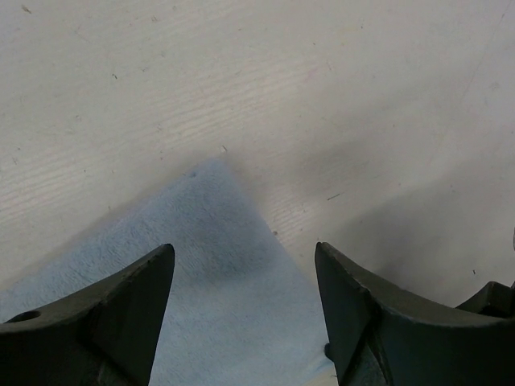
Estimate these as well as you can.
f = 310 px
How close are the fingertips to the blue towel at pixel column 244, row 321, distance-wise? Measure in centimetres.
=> About 9.4 centimetres.
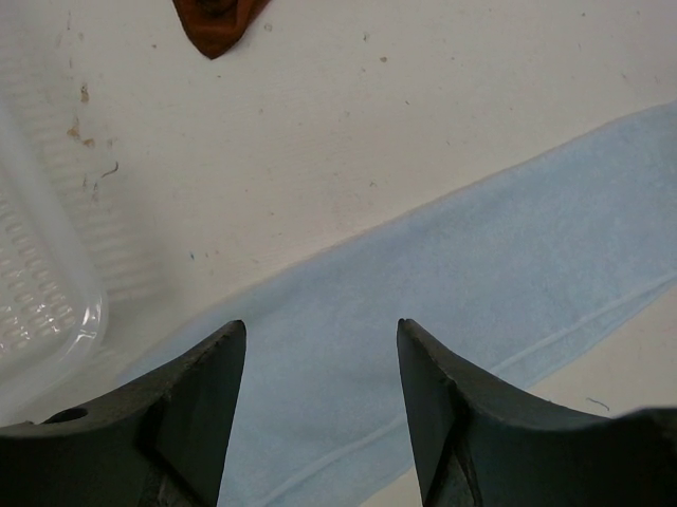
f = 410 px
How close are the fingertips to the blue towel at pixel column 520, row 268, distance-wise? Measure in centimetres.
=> About 27.7 centimetres.
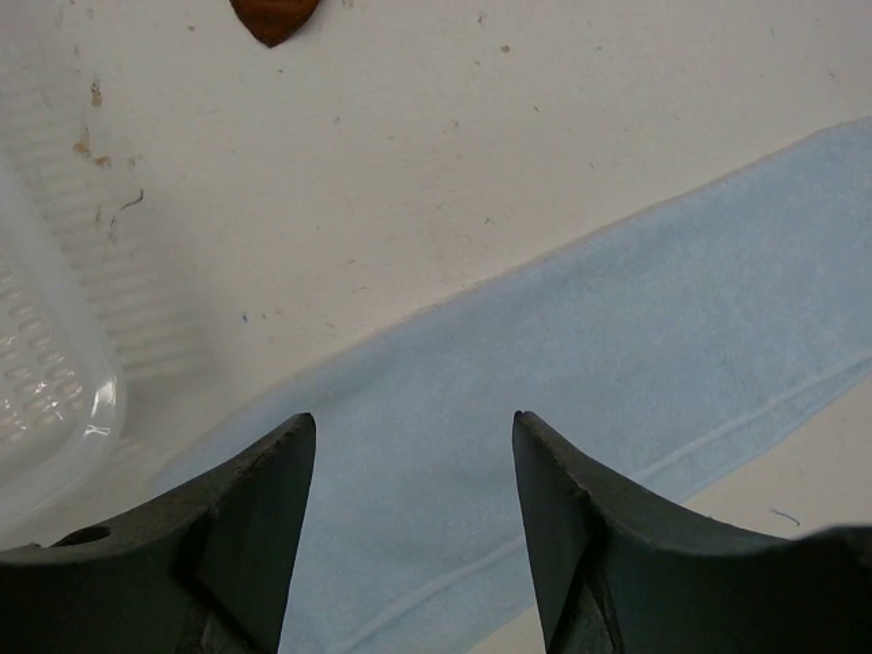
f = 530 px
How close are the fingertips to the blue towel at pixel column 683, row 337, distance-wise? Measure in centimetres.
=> About 26.4 centimetres.
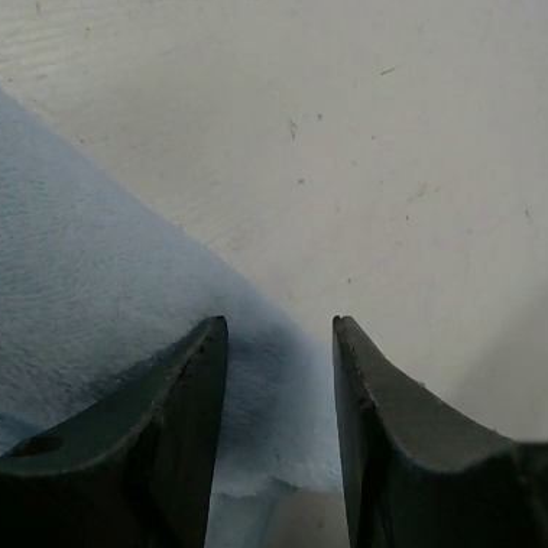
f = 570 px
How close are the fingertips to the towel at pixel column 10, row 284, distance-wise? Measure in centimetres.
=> About 6.4 centimetres.
